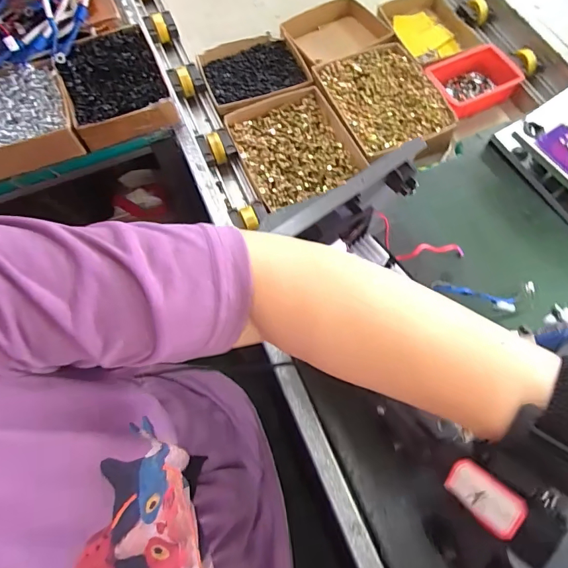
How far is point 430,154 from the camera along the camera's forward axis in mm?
650

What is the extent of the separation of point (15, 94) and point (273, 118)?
37.0 cm

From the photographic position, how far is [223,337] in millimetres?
247

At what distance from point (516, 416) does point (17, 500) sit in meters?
0.23

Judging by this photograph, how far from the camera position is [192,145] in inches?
23.15

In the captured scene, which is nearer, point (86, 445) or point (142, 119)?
point (86, 445)

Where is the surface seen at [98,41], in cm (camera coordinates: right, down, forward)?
(-28.0, -37.0, 61.7)

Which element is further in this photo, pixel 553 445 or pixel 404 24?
pixel 404 24

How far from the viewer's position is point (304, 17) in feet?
2.54

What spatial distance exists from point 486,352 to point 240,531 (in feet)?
1.25

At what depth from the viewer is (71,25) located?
596 mm

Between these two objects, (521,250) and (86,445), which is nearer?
(86,445)

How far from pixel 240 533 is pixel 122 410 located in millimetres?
265

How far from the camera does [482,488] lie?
0.22 m

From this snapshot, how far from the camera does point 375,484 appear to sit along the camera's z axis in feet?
1.35

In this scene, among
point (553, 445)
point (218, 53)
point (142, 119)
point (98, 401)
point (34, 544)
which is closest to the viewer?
point (553, 445)

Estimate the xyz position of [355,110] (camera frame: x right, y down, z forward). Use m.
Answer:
(0.121, -0.295, 0.665)

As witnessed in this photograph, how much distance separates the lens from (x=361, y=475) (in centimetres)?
41.9

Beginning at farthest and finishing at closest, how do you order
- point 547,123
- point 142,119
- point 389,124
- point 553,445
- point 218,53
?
point 218,53, point 389,124, point 142,119, point 547,123, point 553,445

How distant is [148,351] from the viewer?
23.4 centimetres

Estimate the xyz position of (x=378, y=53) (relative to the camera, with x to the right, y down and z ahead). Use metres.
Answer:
(0.169, -0.411, 0.691)

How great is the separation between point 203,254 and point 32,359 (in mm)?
95

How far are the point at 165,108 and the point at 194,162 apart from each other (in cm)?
8.2
